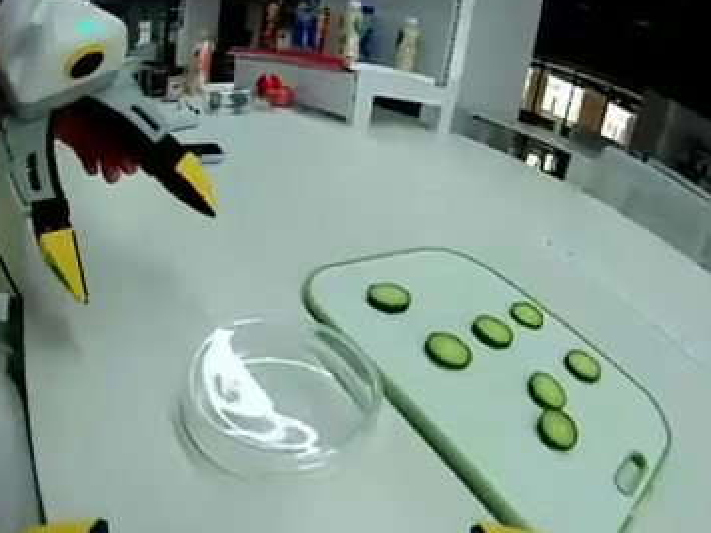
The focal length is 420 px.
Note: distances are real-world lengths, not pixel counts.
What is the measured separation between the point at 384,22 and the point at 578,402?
1.311 meters

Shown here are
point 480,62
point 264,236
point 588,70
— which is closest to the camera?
point 264,236

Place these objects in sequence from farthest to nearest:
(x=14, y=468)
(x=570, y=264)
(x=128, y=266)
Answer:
(x=570, y=264), (x=128, y=266), (x=14, y=468)

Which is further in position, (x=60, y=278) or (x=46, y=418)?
(x=60, y=278)

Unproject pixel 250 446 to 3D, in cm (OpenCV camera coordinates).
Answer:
(-5.0, 8.7, 18.6)

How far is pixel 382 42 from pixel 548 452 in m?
1.331

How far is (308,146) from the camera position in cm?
74.2

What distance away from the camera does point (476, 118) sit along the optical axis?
8.799ft

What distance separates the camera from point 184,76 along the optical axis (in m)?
1.130

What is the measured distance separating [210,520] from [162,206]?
0.355 metres

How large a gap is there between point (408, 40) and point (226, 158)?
0.816m

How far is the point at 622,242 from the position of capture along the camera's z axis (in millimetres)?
680

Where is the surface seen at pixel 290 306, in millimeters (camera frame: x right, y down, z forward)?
(-46, 29, 300)

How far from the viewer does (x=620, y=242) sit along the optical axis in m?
0.676

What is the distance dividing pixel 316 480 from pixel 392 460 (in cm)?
4.2

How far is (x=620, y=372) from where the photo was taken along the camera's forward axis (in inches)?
11.93

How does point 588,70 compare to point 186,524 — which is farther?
point 588,70

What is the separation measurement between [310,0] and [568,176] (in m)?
1.872

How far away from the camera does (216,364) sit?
233 millimetres

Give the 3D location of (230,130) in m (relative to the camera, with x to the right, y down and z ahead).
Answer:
(-0.236, -0.275, 0.779)

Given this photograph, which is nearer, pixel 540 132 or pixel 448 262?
pixel 448 262

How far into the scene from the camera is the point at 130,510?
0.141m

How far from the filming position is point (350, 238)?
16.43 inches
